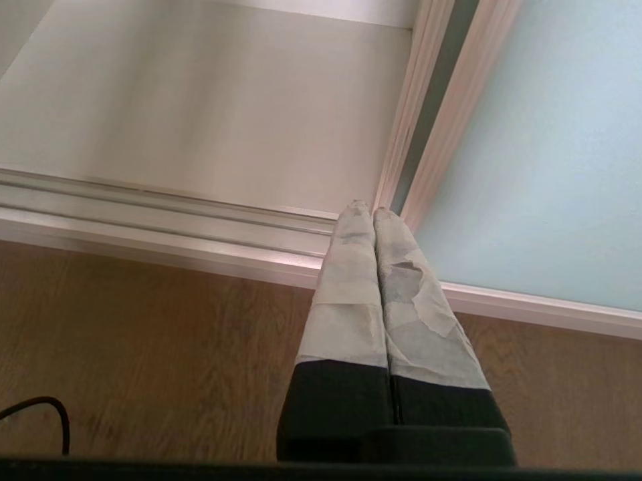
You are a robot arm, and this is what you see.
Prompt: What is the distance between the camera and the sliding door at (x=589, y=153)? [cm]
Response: 35.1

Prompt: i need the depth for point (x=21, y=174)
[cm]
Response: 66.3

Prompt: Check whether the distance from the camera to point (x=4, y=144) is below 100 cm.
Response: yep

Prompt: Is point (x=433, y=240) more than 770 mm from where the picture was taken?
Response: nope

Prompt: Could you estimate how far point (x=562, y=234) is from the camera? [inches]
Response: 18.1

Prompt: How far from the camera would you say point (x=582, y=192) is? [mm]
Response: 396

